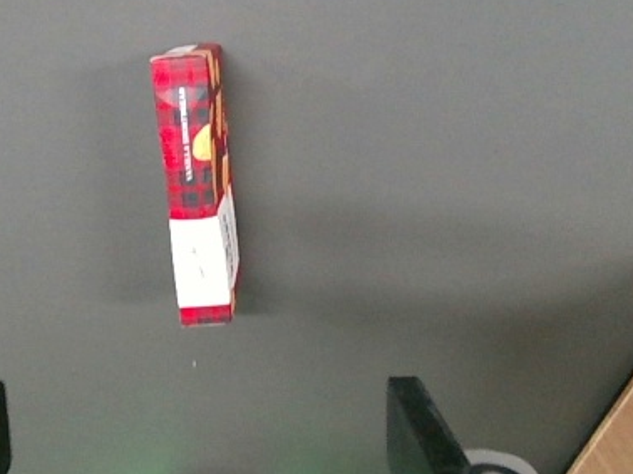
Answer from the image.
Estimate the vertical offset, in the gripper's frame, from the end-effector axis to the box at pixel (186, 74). up: 7.2 centimeters
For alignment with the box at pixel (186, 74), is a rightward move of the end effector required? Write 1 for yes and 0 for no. 0
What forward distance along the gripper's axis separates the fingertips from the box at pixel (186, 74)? 32.6 centimeters
